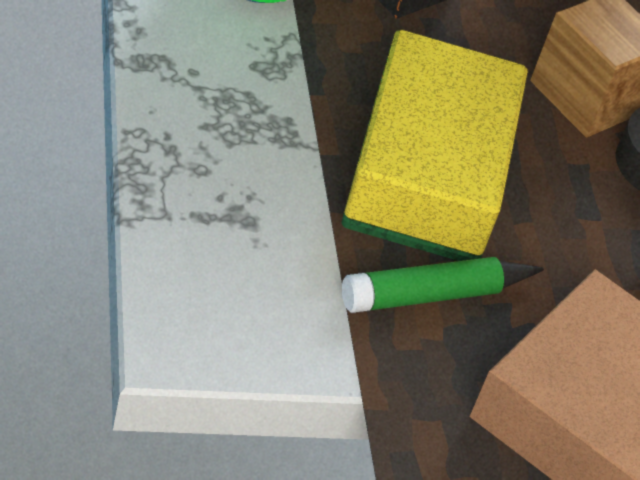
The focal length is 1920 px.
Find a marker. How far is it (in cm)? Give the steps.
Pixel: (431, 283)
Opposite edges: (440, 263), (445, 299)
Size in the image = sqrt((445 - 440)^2 + (299 - 263)^2) = 36 px
Physical size ≈ 1.6 cm
Depth = focal length * physical size / size in the image = 1920 * 1.6 / 36 = 85.3 cm
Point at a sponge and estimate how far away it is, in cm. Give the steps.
Pixel: (437, 148)
Opposite edges: (368, 127), (508, 167)
Size in the image = sqrt((508 - 368)^2 + (167 - 127)^2) = 146 px
Physical size ≈ 6.4 cm
Depth = focal length * physical size / size in the image = 1920 * 6.4 / 146 = 84.2 cm
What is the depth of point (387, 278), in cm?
81.5
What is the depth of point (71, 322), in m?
1.968
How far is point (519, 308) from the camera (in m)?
0.841
